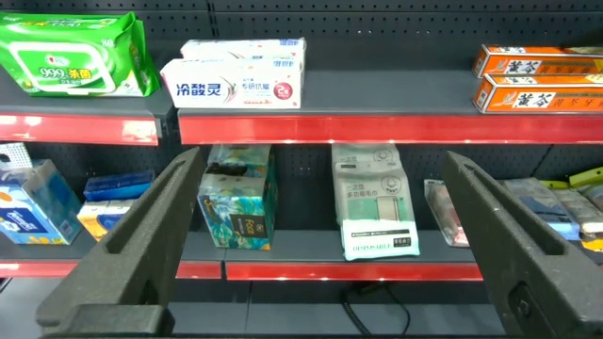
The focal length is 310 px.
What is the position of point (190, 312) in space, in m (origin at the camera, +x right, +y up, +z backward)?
(-0.343, -0.429, -0.975)

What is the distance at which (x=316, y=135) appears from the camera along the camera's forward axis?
450 mm

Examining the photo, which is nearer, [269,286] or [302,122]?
[302,122]

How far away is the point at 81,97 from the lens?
474 mm

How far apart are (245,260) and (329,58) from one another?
0.473 m

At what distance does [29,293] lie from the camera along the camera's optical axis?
1005 millimetres

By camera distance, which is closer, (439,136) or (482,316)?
(439,136)

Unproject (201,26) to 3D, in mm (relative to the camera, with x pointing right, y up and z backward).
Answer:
(-205, 313, -641)

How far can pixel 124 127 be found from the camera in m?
0.446

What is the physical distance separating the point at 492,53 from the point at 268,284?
883 millimetres

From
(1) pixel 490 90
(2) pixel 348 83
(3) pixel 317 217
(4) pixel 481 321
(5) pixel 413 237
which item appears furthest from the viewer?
(4) pixel 481 321

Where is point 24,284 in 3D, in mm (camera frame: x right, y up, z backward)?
(-906, -357, -1023)

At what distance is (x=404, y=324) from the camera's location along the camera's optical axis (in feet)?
3.184

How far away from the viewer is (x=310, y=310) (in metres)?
0.990

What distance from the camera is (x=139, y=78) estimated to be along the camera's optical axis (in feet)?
1.514

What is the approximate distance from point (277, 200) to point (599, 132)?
632mm

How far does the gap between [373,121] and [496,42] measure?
16.48 inches

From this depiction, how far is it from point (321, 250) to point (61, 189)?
637 mm

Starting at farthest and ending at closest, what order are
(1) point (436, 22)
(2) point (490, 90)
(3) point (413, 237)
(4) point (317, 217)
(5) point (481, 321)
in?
(5) point (481, 321) → (4) point (317, 217) → (3) point (413, 237) → (1) point (436, 22) → (2) point (490, 90)

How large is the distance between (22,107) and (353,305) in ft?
3.147

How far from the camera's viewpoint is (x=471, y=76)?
52.4 centimetres

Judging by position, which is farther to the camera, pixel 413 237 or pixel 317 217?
pixel 317 217

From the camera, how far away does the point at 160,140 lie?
45.1 cm
